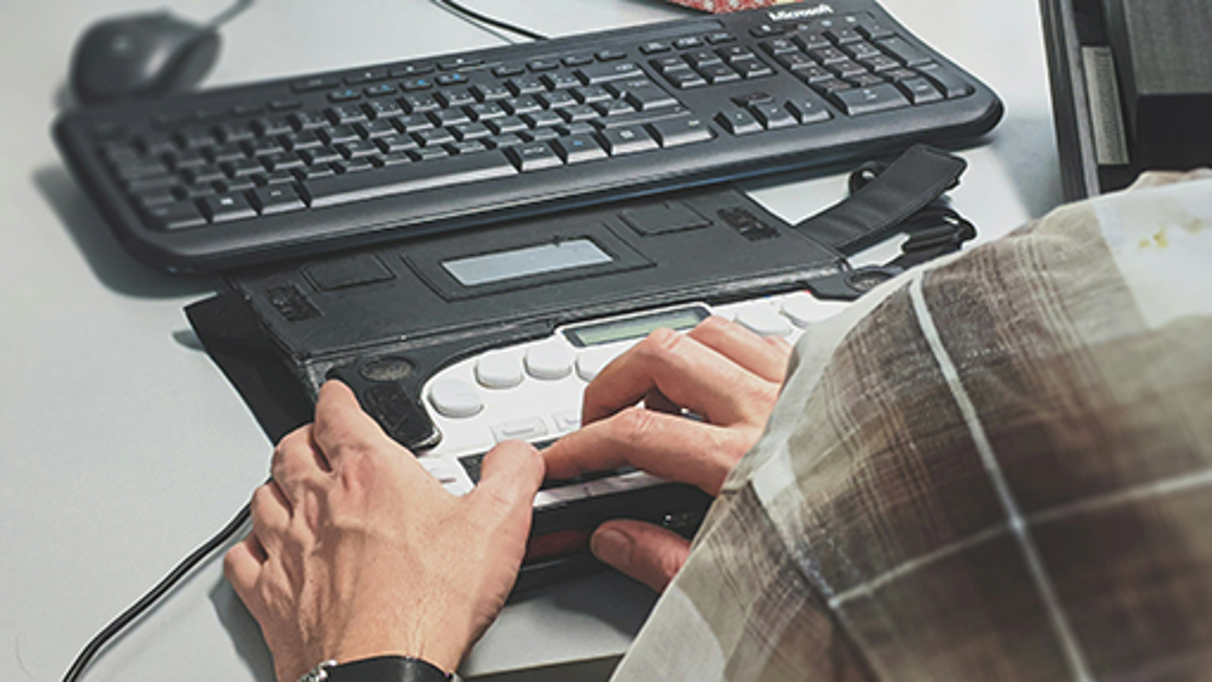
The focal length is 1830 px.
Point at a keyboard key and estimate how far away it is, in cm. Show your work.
Pixel: (407, 179)
Edge pixels: (305, 193), (509, 162)
Apparent size = sqrt((509 - 305)^2 + (193 - 162)^2) = 206 px
Real size ≈ 9.8 cm
Distance from the camera = focal length * real size / apparent size = 1830 * 9.8 / 206 = 87.1 cm
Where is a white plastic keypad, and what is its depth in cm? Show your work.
Pixel: (559, 388)
Edge pixels: (421, 459), (844, 302)
Apparent size = sqrt((844 - 421)^2 + (459 - 302)^2) = 451 px
Real size ≈ 19.7 cm
Distance from the camera = focal length * real size / apparent size = 1830 * 19.7 / 451 = 79.9 cm
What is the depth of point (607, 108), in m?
0.959
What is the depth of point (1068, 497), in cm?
48.3
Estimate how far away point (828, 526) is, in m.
0.533
